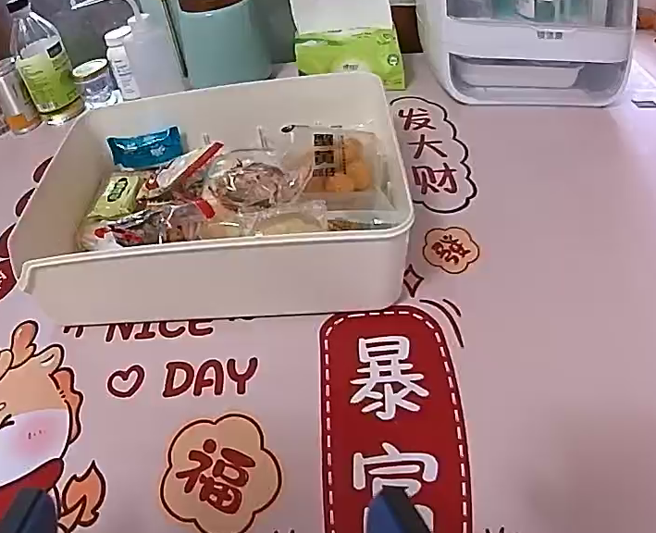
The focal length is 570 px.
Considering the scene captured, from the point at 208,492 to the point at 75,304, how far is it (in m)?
0.191

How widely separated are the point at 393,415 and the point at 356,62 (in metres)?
0.446

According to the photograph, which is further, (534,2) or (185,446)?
(534,2)

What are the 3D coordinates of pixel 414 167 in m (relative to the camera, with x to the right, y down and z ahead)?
(0.088, -0.099, 0.562)

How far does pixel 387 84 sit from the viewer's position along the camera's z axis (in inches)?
26.46

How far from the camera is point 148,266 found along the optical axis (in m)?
0.387

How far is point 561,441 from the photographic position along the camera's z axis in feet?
1.126

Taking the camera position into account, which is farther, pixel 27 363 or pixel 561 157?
pixel 561 157

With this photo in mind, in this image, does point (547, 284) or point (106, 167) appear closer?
point (547, 284)

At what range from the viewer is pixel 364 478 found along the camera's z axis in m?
0.336

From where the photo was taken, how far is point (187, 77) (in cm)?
73.4

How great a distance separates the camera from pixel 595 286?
0.436 m

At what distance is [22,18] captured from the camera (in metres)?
0.632

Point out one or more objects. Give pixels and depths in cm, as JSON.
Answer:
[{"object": "red banner", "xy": [395, 422], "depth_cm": 36.3}, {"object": "round printed badge", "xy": [221, 475], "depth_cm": 34.2}]

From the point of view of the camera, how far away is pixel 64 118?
0.728 metres

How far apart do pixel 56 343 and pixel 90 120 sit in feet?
0.830

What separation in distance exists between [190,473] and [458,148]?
0.421 metres

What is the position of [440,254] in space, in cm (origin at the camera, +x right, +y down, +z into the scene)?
(9.6, -1.2, 47.2)
